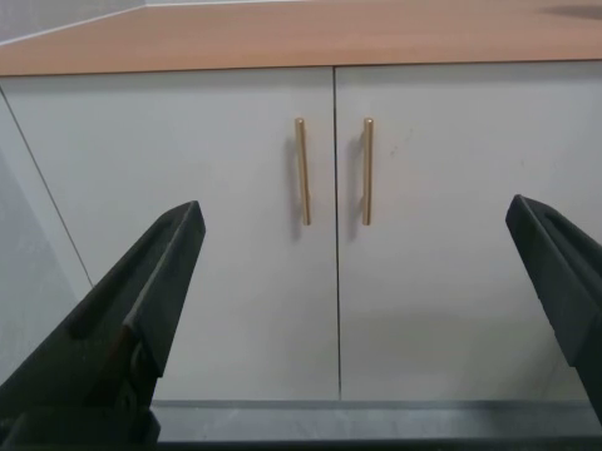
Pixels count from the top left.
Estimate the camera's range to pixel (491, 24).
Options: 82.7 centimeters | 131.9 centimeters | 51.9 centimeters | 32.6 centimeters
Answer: 51.9 centimeters
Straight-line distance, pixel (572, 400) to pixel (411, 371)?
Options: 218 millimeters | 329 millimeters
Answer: 329 millimeters
